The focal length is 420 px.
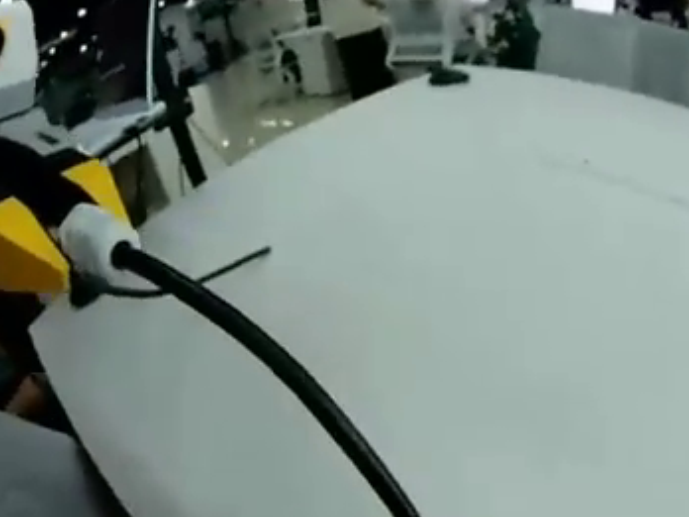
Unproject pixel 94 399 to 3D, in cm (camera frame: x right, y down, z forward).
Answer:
(-23.1, 11.0, 31.3)

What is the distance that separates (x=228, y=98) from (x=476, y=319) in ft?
16.51

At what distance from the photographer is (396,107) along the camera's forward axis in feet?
2.62

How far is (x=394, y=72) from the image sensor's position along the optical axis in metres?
2.93

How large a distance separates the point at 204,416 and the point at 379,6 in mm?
3264

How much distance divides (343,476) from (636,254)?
0.32m

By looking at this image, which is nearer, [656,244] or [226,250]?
[656,244]

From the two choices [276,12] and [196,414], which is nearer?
[196,414]

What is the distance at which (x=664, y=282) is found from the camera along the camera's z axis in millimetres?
285

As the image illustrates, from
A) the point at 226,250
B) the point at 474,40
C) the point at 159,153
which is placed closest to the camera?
the point at 226,250

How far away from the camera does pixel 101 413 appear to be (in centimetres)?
29.7

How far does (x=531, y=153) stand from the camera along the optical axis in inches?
20.78

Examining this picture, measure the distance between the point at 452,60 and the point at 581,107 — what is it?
2245 millimetres

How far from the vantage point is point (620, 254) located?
323mm

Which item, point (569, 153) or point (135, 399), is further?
point (569, 153)

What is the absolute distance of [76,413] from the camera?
0.995ft

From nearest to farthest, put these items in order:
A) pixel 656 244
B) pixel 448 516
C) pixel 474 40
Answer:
pixel 448 516
pixel 656 244
pixel 474 40

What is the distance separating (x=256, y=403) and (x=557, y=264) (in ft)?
0.88

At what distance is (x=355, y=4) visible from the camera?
2851 mm

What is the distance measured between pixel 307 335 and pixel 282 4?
5.75m

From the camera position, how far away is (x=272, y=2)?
4.81 m

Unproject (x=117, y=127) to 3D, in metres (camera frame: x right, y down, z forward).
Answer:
(-0.337, -0.205, 0.535)

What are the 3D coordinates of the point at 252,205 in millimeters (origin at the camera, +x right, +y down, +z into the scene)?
(-120, -72, 537)
